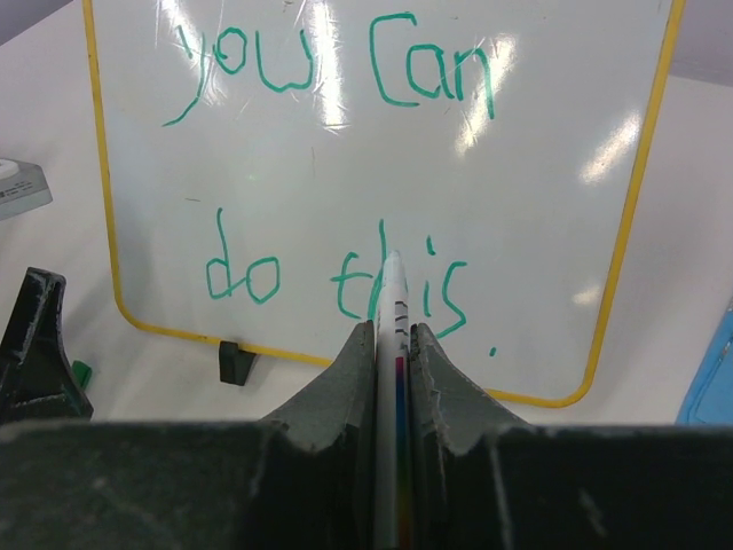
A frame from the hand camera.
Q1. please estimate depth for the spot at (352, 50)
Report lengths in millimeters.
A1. 284 mm or so.

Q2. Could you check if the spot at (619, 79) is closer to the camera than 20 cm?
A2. no

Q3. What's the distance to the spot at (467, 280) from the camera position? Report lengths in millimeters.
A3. 306 mm from the camera.

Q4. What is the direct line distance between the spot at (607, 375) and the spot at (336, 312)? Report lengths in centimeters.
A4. My estimate is 20.4 cm.

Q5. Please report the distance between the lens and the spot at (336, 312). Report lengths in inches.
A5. I'd estimate 13.3 in.

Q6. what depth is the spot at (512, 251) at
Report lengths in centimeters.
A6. The depth is 29.3 cm.

